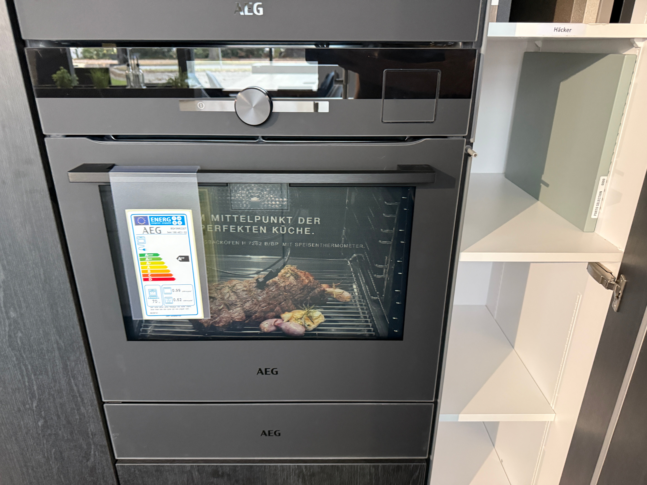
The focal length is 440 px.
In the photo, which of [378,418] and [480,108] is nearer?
[378,418]

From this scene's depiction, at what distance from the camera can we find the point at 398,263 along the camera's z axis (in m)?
0.77

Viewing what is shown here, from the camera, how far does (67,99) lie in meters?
0.66

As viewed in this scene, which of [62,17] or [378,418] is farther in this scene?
[378,418]

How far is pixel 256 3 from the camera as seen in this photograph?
0.63 m

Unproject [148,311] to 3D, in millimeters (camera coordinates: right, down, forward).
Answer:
(-313, 123, 782)

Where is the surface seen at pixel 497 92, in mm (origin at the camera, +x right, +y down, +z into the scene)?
(452, -390, 1135)

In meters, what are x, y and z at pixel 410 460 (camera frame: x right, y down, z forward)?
(0.18, 0.45, 0.91)

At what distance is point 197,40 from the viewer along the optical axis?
64 cm

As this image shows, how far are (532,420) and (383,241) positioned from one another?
576 mm

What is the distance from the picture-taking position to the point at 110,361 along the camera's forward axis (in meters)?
0.83

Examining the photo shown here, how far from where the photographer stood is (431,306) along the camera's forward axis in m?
0.79

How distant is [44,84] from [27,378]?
1.79ft

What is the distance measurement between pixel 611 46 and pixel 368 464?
0.94m

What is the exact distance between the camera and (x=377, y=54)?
64 centimetres

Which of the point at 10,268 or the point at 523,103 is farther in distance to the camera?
the point at 523,103

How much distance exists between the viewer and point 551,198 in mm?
964

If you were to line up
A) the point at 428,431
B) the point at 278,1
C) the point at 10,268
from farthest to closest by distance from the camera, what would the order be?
the point at 428,431, the point at 10,268, the point at 278,1

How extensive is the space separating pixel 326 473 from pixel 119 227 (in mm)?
648

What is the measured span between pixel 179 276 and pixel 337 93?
404mm

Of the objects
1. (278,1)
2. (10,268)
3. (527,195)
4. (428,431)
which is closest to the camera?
(278,1)

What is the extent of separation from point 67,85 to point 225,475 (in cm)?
79

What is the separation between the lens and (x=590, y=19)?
77cm
